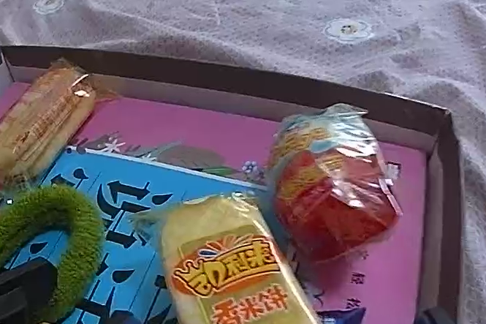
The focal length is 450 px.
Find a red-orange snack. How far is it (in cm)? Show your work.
Pixel: (336, 202)
Edges: (273, 199), (385, 164)
Size in pixels = √((385 − 273)² + (199 − 164)²) = 117 px
Actual size ≈ 4.6 cm
Depth = focal length × actual size ÷ size in pixels = 450 × 4.6 ÷ 117 = 17.7 cm
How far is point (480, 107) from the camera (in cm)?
26.3
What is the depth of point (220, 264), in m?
0.141
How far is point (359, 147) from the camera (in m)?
0.176
